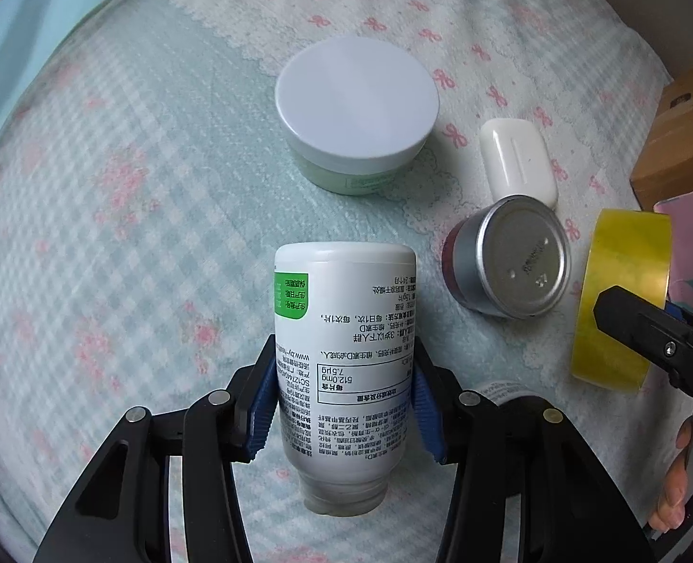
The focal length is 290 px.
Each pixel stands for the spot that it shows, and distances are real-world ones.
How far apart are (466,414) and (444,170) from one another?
0.386 feet

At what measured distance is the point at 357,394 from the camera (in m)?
0.087

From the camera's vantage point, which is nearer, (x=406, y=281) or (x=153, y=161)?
(x=406, y=281)

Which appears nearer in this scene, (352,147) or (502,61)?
(352,147)

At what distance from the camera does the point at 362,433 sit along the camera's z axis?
8.8 cm

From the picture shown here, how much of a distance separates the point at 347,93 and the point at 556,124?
0.151 meters

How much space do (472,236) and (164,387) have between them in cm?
16.8

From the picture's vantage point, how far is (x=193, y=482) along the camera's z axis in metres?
0.048

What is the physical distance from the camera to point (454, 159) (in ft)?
0.457

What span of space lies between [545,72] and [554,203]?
0.393ft

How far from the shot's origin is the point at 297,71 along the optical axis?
0.317 feet

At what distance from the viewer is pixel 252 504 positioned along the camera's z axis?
0.129 metres

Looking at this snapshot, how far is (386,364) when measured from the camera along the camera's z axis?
0.089m

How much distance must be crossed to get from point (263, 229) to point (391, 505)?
0.168 m

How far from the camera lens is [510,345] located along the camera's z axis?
0.453 ft

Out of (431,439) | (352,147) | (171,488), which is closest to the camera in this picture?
(431,439)

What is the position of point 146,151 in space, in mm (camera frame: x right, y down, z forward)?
(-119, -75, 131)

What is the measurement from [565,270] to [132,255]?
8.54 inches

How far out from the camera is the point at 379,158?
9.9 cm

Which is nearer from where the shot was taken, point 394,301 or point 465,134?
point 394,301

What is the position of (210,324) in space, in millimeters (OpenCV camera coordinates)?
(-66, 21, 132)

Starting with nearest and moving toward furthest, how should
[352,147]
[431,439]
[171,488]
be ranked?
[431,439], [352,147], [171,488]

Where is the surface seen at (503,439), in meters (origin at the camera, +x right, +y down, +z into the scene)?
(0.042, 0.043, 0.062)
